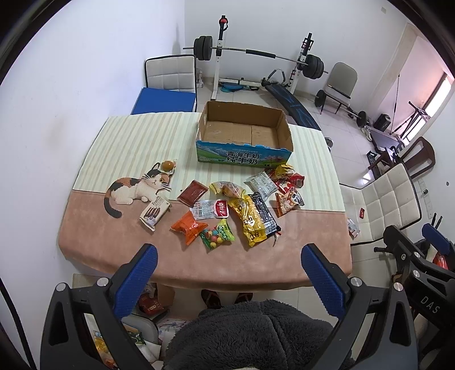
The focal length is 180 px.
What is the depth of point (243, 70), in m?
1.910
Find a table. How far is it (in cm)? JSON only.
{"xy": [93, 241], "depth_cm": 46.7}
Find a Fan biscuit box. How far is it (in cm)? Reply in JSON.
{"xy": [154, 212], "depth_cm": 52.0}
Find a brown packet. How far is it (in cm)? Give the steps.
Pixel: (192, 193)
Edges: (183, 203), (201, 183)
Size in pixels = sqrt((201 - 183)**2 + (203 - 183)**2) = 27 px
Real size ~ 9.4 cm
Depth = focal length * real size / size in pixels = 180 * 9.4 / 27 = 62.7 cm
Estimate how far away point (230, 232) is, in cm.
52.4
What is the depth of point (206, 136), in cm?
70.0
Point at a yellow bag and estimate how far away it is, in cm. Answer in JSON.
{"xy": [249, 221], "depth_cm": 52.7}
